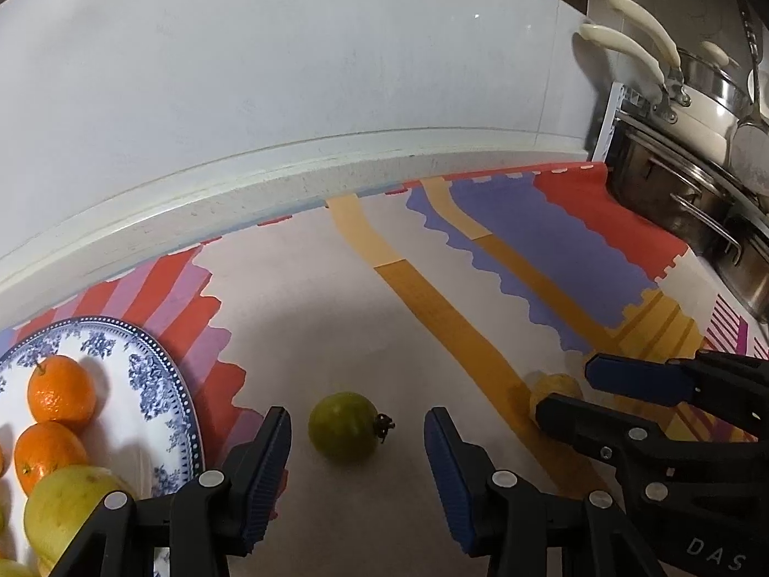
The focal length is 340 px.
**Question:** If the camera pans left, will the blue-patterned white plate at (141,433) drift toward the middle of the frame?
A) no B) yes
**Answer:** B

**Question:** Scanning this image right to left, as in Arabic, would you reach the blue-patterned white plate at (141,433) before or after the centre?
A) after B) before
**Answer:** A

